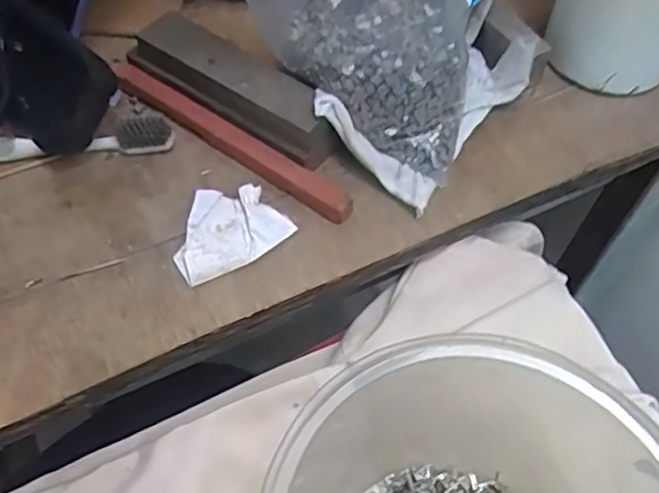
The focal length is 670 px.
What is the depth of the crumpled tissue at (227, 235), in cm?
30.6
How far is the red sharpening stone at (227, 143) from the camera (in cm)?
33.1
